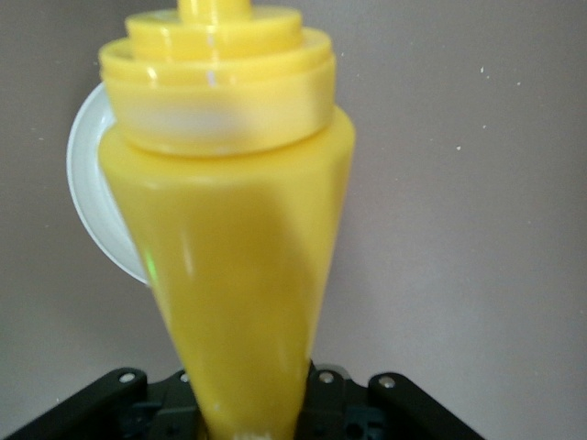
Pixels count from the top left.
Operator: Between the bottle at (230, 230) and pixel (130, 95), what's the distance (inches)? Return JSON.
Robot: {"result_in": 4.6}
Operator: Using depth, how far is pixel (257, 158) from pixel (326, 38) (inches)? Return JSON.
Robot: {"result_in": 4.9}
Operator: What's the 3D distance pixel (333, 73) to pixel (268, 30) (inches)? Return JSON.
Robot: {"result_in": 2.1}
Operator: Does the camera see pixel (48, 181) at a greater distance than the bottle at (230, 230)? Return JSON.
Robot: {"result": true}
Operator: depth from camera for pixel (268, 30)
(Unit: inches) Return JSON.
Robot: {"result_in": 9.4}
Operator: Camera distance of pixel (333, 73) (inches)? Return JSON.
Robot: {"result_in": 10.1}
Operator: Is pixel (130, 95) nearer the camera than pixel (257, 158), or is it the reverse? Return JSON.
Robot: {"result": "pixel (130, 95)"}
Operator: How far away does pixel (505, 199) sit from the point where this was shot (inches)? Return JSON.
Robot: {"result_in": 11.8}
